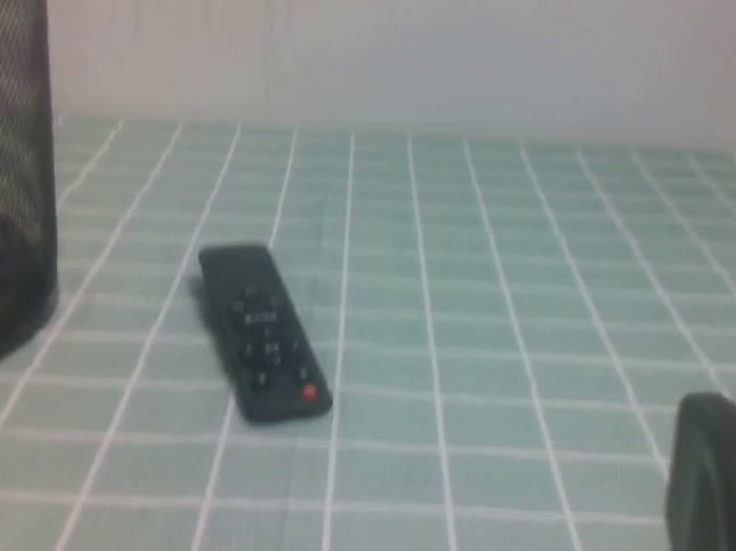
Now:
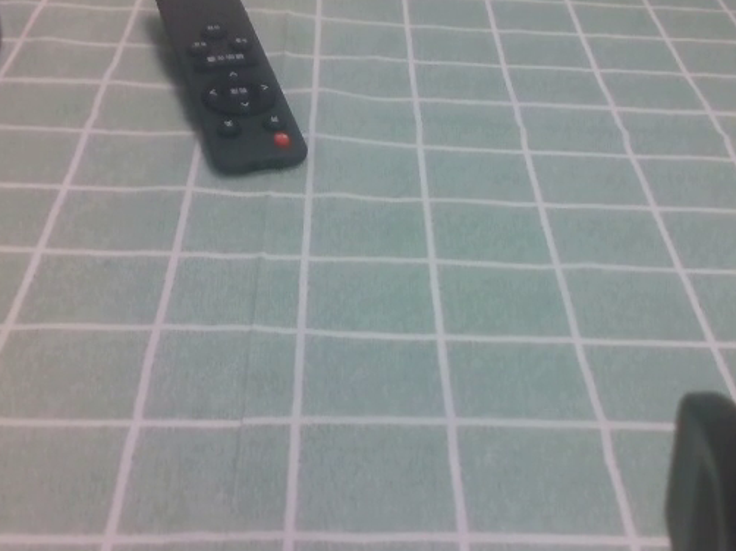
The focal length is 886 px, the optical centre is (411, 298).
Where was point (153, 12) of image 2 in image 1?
[196, 272]
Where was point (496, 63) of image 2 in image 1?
[507, 319]
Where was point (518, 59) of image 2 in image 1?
[527, 314]
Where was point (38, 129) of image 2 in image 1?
[88, 382]
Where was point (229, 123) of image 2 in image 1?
[262, 377]
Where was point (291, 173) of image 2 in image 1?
[317, 421]
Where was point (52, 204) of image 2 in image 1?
[95, 454]
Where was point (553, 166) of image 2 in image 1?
[561, 415]
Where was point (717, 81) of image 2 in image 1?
[712, 334]
